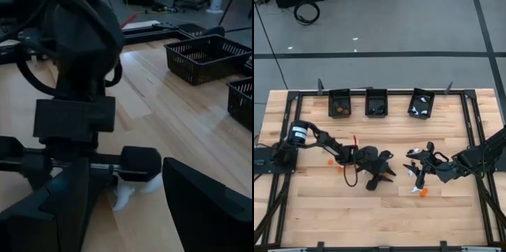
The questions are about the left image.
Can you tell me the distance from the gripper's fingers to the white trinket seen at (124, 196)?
Roughly 7 in
